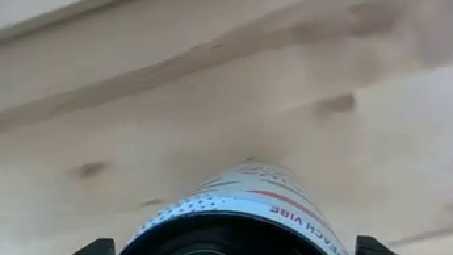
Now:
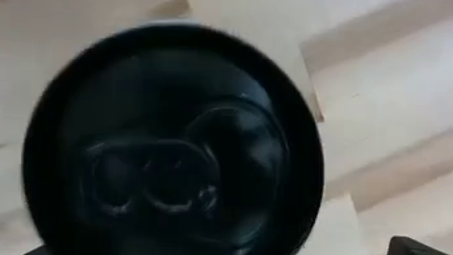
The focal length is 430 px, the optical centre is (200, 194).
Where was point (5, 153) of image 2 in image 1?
[157, 208]
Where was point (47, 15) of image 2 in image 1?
[224, 94]
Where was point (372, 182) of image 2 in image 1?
out of view
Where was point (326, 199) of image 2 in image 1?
out of view
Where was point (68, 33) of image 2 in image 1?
[239, 112]
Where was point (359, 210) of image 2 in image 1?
out of view
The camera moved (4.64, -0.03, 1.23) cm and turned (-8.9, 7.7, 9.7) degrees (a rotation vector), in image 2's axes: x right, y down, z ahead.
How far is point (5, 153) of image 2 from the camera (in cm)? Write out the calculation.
Match in image 1: (157, 208)
Lens distortion: small
With the camera's turn undone = (157, 208) rotated by (8.9, -7.7, -9.7) degrees = (95, 153)
Disparity in x = 95 - 5 = 90 px
Pixels from centre = 95 - 200 = -105 px
Depth = (focal length * move right - pixels from centre * move ahead) / disparity = (430 * 4.64 - (-105) * 1.23) / 90 = (1995.2 - (-129.15)) / 90 = 2124.35 / 90 = 23.6 cm
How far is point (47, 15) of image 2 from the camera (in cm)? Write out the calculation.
Match in image 1: (224, 94)
Lens distortion: small
With the camera's turn undone = (224, 94) rotated by (8.9, -7.7, -9.7) degrees = (142, 22)
Disparity in x = 142 - 47 = 95 px
Pixels from centre = 142 - 200 = -58 px
Depth = (focal length * move right - pixels from centre * move ahead) / disparity = (430 * 4.64 - (-58) * 1.23) / 95 = (1995.2 - (-71.34)) / 95 = 2066.54 / 95 = 21.8 cm
